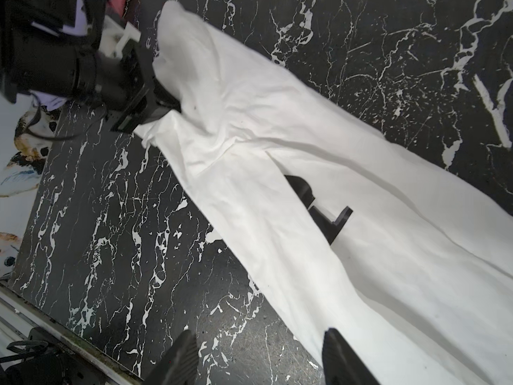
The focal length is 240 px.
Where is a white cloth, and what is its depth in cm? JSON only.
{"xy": [448, 291], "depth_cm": 22.1}
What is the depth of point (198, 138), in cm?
32.3
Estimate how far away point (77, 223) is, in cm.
45.3
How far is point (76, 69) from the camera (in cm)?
23.6
